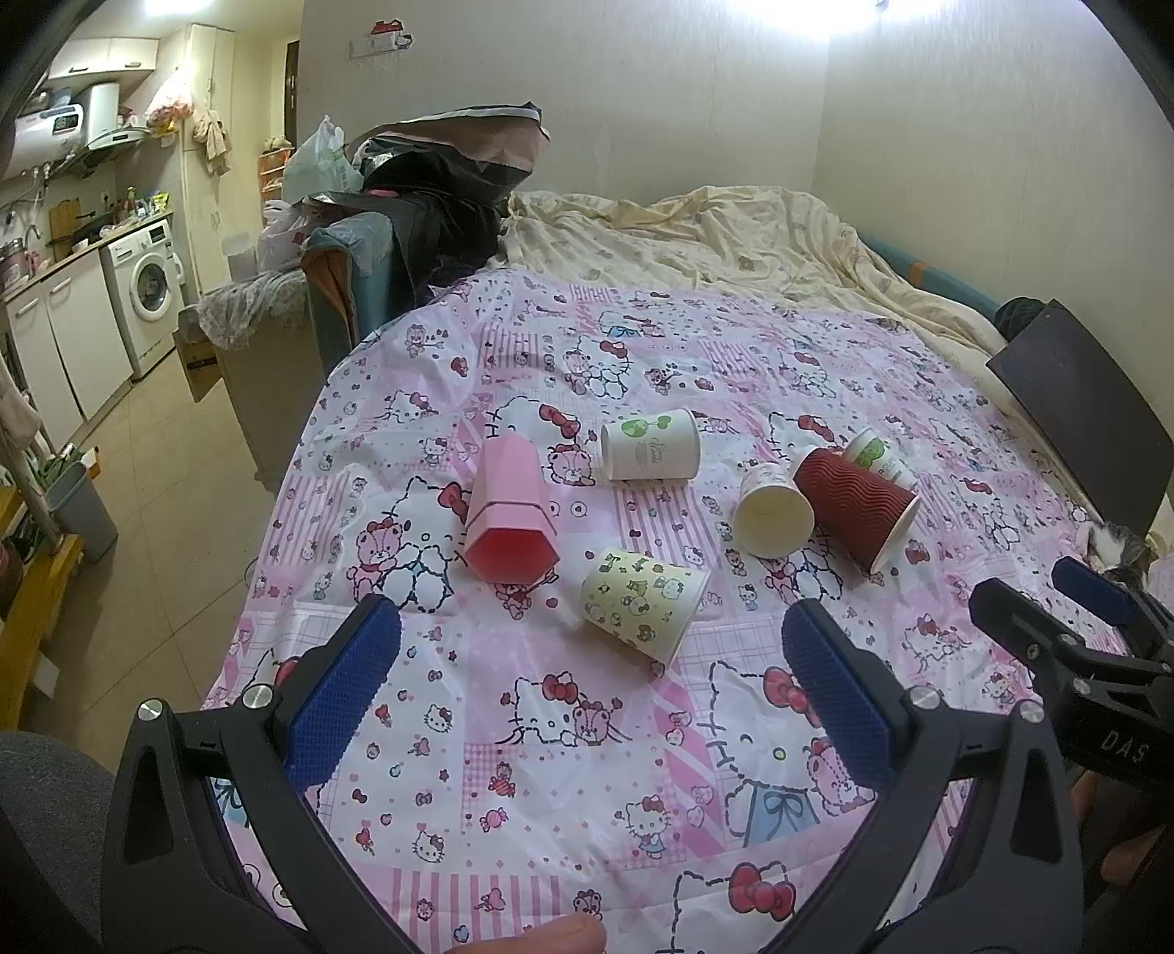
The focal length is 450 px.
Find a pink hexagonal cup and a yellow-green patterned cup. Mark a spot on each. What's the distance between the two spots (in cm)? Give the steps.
Pink hexagonal cup: pixel (508, 514), depth ≈ 30.3 cm
Yellow-green patterned cup: pixel (645, 602), depth ≈ 26.1 cm
Difference in the image plane ≈ 10.1 cm
Depth difference = 30.3 - 26.1 = 4.2 cm
Total distance = sqrt(difference in the image plane^2 + depth difference^2) = sqrt(10.1^2 + 4.2^2) = 10.9 cm
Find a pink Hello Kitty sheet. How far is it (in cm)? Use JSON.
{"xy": [588, 734], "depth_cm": 23.8}
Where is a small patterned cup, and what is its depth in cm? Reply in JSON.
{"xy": [771, 507], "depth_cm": 34.9}
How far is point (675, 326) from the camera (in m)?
0.732
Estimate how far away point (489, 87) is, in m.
1.116
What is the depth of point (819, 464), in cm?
39.4
